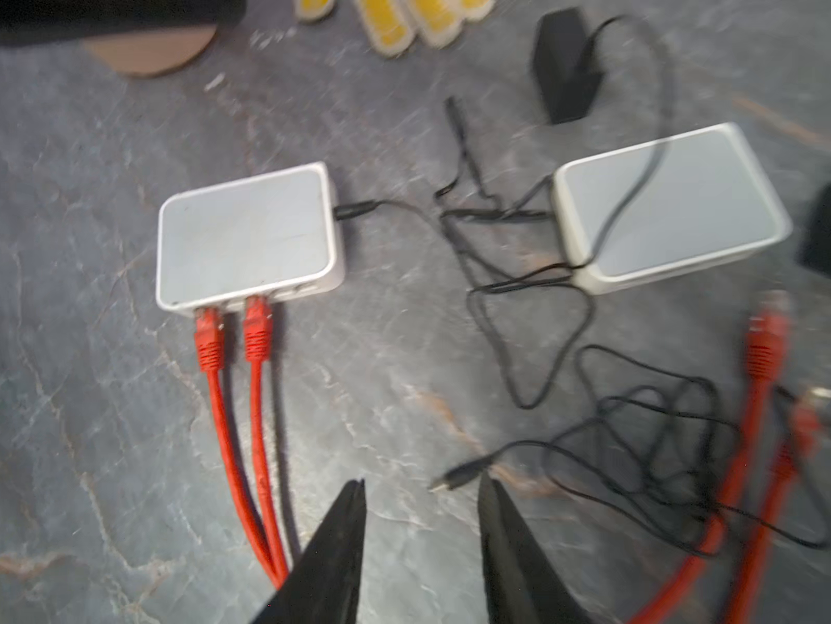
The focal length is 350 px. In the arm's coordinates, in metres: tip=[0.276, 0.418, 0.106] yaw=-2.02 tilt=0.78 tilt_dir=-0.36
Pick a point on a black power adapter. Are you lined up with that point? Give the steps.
Black power adapter: pixel (566, 63)
Spot straight below the gripper: (433, 460)
Gap right in the image: about 0.083 m
Gap up in the image: about 0.202 m
Image right, in the arm's axes = (cos(yaw), sin(yaw)) = (cos(-2.02), sin(-2.02)) = (-0.434, -0.901)
Image up, in the arm's axes = (-sin(yaw), cos(yaw)) = (0.901, -0.434)
Move = gap right * image right + gap up * image up = 0.083 * (-0.434, -0.901) + 0.202 * (0.901, -0.434) = (0.146, -0.162) m
Goal = tip + move = (0.276, 0.418) + (0.146, -0.162) = (0.422, 0.256) m
Distance to move = sqrt(0.146^2 + (-0.162)^2) = 0.218 m
Lined up (within 0.02 m)? 0.218 >= 0.02, so no
